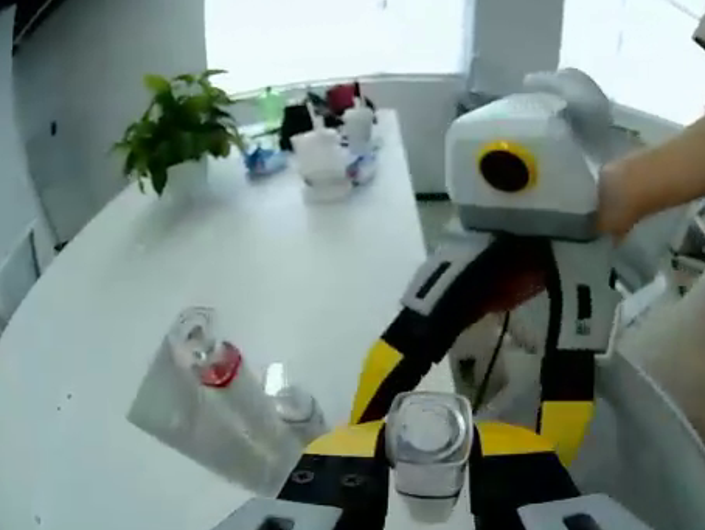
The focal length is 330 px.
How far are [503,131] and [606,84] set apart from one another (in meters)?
2.60

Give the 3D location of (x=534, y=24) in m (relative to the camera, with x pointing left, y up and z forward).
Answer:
(-1.050, 1.584, 1.440)

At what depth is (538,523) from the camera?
0.04 meters

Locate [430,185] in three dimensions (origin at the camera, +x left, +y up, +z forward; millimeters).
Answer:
(-526, 550, 2175)

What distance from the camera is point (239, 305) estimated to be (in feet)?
1.57

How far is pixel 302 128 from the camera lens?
1.06 m

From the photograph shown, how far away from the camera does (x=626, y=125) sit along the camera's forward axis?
164.2cm

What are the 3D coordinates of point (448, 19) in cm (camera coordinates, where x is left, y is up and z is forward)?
(-50.5, 156.8, 159.2)

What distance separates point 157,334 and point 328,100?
1178 mm

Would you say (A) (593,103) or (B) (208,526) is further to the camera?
(B) (208,526)

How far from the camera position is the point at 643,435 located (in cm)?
13.2

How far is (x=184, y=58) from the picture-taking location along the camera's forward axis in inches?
67.18

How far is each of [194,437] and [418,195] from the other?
2.19 metres

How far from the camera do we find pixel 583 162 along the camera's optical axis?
4.16 inches

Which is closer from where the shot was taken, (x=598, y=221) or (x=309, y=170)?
(x=598, y=221)

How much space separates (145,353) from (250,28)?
2084mm

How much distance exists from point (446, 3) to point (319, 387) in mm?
2206

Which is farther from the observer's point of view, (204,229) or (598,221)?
(204,229)

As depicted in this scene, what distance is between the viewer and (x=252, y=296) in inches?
19.48

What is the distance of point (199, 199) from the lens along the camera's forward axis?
0.84 meters

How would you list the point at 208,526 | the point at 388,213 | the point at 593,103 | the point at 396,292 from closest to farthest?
the point at 593,103
the point at 208,526
the point at 396,292
the point at 388,213

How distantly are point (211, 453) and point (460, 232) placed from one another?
8.67 inches

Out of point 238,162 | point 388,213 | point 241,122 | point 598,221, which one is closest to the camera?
point 598,221
